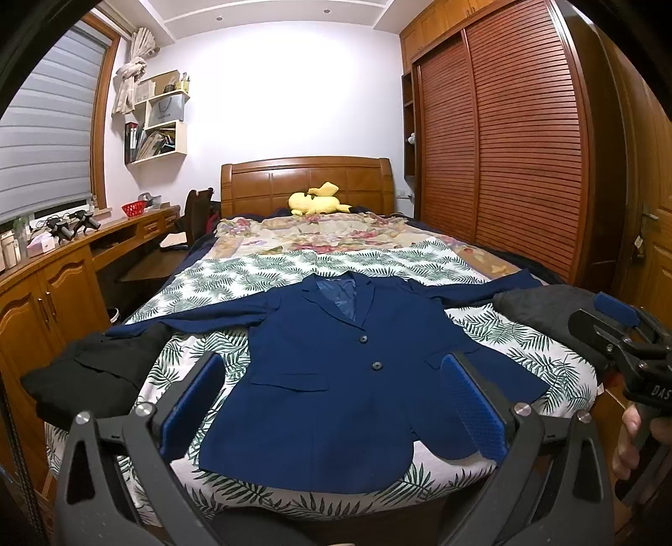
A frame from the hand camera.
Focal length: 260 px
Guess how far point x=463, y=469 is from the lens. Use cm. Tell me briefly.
24.0 cm from the camera.
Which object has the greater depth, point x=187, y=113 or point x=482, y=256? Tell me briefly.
My answer is point x=187, y=113.
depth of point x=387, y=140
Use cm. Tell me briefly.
Point x=387, y=140 sits about 209.3 cm away.
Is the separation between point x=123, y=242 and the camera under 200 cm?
yes
